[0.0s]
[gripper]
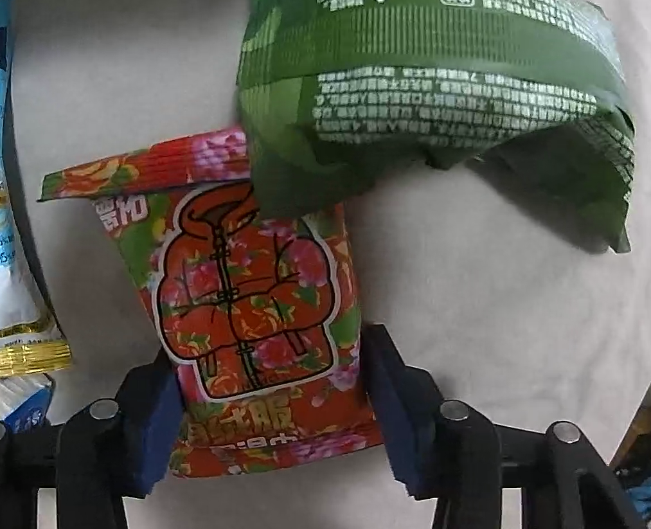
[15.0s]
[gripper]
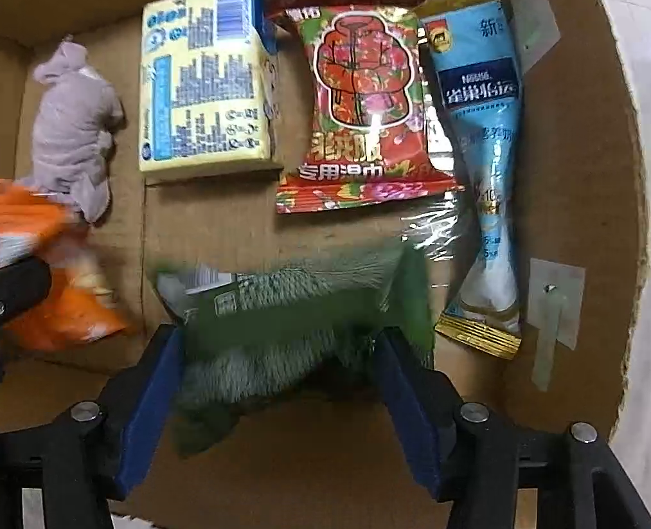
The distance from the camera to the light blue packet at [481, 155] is 154 millimeters.
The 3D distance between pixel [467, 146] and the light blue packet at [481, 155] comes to 10 millimeters.
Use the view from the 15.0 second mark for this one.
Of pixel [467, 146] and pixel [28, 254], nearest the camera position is pixel [28, 254].
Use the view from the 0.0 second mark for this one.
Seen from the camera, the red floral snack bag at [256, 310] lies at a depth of 113 millimeters.
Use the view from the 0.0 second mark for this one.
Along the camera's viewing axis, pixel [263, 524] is 188 millimeters out.
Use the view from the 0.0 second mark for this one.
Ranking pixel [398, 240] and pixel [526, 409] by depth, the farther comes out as pixel [526, 409].
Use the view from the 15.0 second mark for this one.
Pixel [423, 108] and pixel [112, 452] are 161 millimeters apart.
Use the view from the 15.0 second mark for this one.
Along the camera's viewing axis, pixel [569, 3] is 94 millimeters out.
